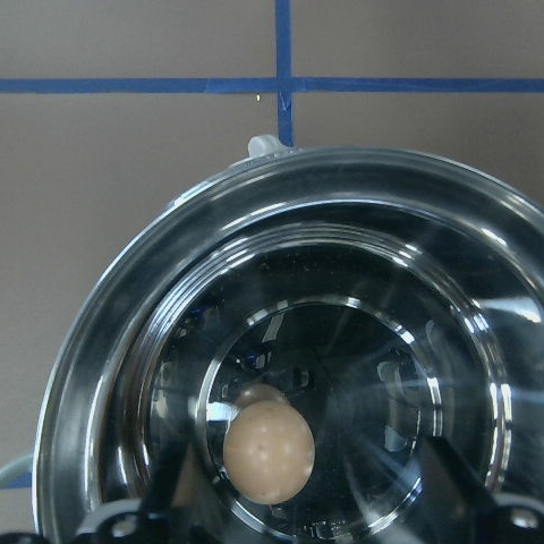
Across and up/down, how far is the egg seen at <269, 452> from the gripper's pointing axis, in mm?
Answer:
left 10 mm, down 29 mm
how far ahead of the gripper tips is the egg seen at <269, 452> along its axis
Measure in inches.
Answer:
2.7 in
